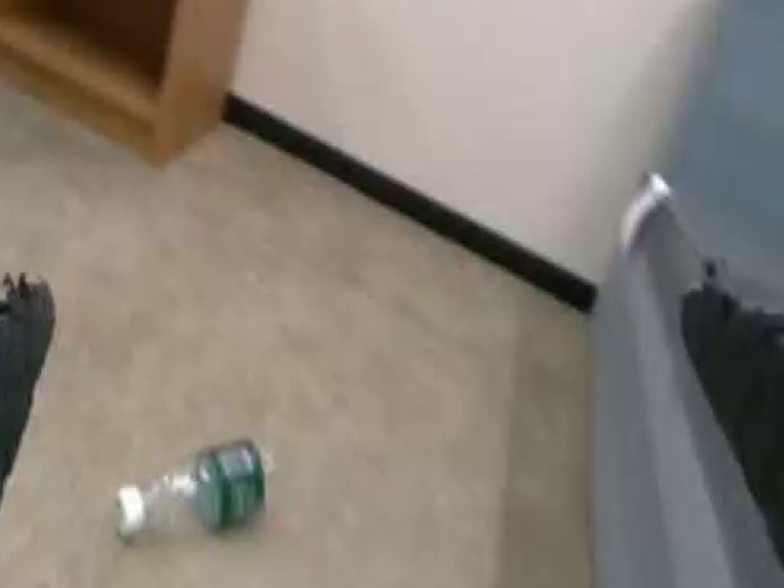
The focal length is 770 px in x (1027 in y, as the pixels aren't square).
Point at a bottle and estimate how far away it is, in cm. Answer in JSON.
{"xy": [220, 487], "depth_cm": 77.4}
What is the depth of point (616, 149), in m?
1.453
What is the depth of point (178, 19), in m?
1.297
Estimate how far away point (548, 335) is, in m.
1.415
